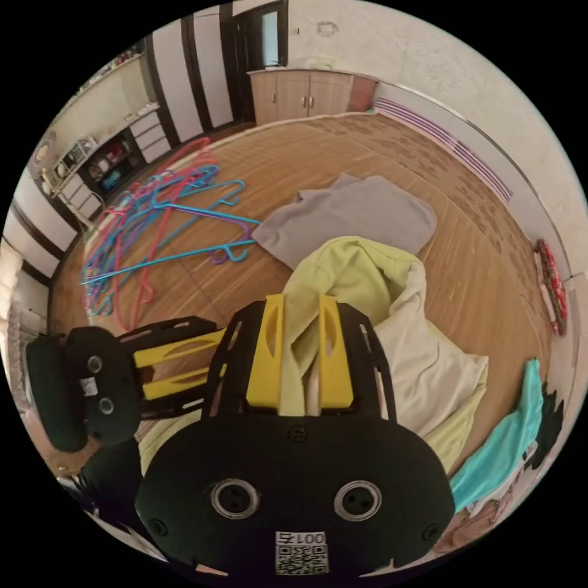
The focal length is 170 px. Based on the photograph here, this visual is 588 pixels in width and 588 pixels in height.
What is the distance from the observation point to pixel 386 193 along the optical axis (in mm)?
323

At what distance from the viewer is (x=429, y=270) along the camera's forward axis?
0.310 metres

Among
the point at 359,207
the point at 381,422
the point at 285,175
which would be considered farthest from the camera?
the point at 285,175

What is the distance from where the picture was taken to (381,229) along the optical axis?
0.938 feet

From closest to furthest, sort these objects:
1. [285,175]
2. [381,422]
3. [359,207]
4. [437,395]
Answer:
[381,422], [437,395], [359,207], [285,175]

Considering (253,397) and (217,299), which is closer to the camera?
(253,397)

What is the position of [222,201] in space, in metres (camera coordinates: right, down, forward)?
(-0.174, -0.234, 0.347)

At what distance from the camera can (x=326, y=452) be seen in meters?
0.039

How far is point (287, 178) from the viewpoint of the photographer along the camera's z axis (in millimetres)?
392

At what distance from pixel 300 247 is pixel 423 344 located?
10.02 inches

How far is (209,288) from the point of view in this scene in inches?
10.89

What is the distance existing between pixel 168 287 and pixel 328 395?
0.340 m

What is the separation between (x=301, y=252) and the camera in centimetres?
27.1

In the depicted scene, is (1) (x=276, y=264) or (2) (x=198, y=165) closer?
(1) (x=276, y=264)

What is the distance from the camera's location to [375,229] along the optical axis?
28.5cm

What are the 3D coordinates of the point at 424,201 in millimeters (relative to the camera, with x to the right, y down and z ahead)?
(405, -312, 398)

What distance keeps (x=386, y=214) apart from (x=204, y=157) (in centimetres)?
64.3

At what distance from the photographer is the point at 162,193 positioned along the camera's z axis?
1.175 feet

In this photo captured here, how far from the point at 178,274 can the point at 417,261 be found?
15.82 inches

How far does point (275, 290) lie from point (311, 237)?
0.108 m

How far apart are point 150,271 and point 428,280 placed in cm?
58.5

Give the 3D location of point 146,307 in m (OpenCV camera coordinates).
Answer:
(-0.293, 0.013, 0.262)

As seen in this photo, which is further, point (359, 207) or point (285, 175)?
point (285, 175)
